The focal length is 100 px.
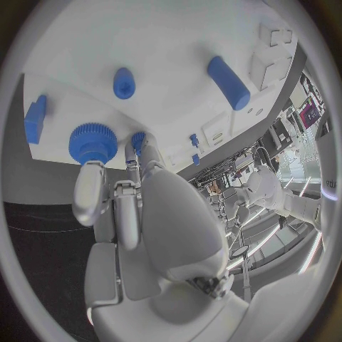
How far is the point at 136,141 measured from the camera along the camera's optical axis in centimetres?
11.5

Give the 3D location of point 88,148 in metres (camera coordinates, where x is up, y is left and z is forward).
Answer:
(0.019, 0.085, 0.081)

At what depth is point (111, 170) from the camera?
0.550ft

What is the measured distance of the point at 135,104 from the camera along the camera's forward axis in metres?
0.075

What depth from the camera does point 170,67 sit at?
5.2 centimetres

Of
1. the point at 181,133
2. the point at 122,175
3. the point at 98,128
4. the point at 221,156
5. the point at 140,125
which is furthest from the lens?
the point at 221,156

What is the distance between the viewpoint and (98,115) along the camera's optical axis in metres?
0.072

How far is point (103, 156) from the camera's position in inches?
3.77

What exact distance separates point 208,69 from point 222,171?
71.6cm

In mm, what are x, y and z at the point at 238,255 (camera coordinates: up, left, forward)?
(-556, -578, 541)

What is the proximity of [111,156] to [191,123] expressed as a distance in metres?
0.123

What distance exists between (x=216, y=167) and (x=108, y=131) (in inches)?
25.61

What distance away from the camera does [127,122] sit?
3.70 inches

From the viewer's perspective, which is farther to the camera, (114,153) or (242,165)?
(242,165)

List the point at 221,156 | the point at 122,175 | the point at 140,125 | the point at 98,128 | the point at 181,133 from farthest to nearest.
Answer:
the point at 221,156, the point at 122,175, the point at 181,133, the point at 140,125, the point at 98,128

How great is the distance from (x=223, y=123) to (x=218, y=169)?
0.548 meters

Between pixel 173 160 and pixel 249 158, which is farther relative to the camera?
pixel 249 158

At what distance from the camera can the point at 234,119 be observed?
153 millimetres

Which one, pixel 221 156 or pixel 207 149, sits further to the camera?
pixel 221 156

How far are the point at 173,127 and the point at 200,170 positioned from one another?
466mm

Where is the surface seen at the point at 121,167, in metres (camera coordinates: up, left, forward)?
(0.004, 0.091, 0.177)

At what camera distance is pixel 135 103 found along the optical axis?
0.073m
